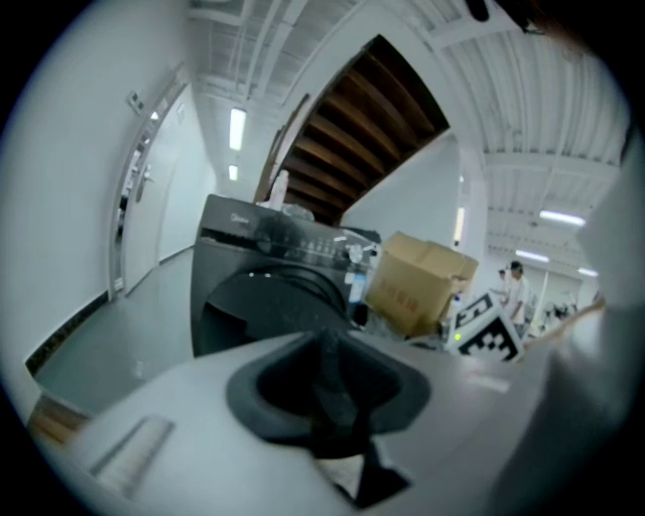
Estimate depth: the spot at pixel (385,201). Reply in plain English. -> Around 1.87 m.
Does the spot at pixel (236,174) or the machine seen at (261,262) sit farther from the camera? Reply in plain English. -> It's the spot at pixel (236,174).
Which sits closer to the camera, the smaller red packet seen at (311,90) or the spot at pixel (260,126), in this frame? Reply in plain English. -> This image doesn't seem to have a smaller red packet in it.
